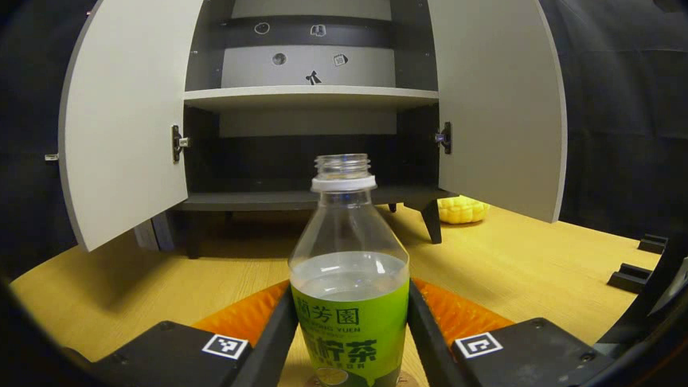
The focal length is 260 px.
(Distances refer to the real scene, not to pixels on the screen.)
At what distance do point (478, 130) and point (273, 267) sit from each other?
0.418 m

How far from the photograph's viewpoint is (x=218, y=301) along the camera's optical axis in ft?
0.995

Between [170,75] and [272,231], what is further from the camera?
[272,231]

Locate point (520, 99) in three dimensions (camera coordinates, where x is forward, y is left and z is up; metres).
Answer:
(0.239, -0.219, 0.124)

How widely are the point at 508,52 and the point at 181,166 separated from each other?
530mm

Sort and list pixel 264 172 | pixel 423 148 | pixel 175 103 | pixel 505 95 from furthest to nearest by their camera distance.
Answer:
pixel 264 172 → pixel 423 148 → pixel 175 103 → pixel 505 95

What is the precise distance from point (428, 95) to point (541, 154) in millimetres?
248

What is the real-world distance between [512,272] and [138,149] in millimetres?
587

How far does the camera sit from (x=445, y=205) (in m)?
0.561

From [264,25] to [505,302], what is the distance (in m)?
0.877

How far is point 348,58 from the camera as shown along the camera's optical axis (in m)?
0.610

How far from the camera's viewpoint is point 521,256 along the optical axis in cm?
38.9

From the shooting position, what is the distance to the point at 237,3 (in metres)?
0.503

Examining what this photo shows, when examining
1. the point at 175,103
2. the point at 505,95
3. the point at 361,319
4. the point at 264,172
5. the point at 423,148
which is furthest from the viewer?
the point at 264,172

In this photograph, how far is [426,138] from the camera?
19.46 inches

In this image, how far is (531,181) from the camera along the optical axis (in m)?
0.246

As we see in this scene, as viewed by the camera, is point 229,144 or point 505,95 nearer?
point 505,95

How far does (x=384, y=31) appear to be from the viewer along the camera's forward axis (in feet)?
1.996

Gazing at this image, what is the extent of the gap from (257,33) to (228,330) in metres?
0.746

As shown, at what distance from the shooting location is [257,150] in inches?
24.13

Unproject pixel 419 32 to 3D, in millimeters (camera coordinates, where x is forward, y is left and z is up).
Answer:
(465, -177, 423)

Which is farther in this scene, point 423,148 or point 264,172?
point 264,172

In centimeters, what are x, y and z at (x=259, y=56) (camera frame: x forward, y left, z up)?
(56.3, 23.3, 40.7)
